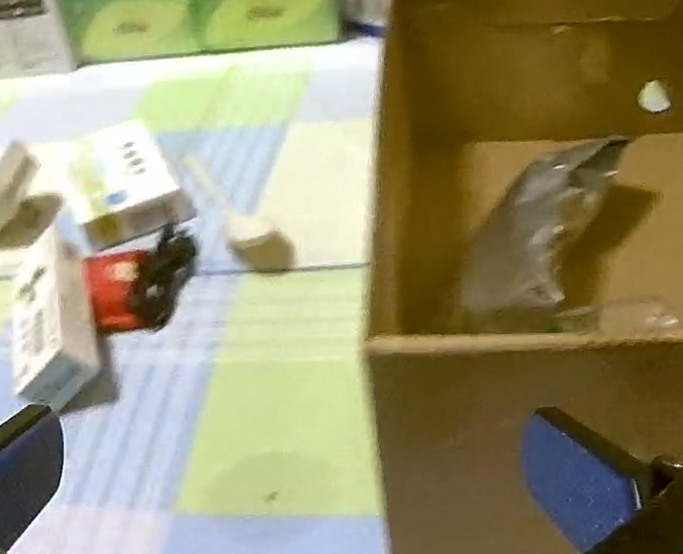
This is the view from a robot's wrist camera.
> Which one's further back, pixel (x=487, y=249) or pixel (x=253, y=269)? Reply in plain English.
The farther one is pixel (x=253, y=269).
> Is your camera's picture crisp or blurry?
It's rather blurry, with soft edges and print on the small boxes that is hard to read.
> What's the depth to pixel (x=5, y=49)? Reply in plain English.
The depth is 72.0 centimeters.
> Compute the depth difference, the silver pouch @ (x=546, y=239) minus the open cardboard box @ (x=461, y=447). Reply in plain English.
About 11.6 centimeters.
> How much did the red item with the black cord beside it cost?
I can't tell what it cost from a photo.
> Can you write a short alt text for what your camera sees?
A robot gripper's view of a checked tablecloth with small boxes, a red item and a spoon-like utensil, next to an open cardboard box holding a silver packet.
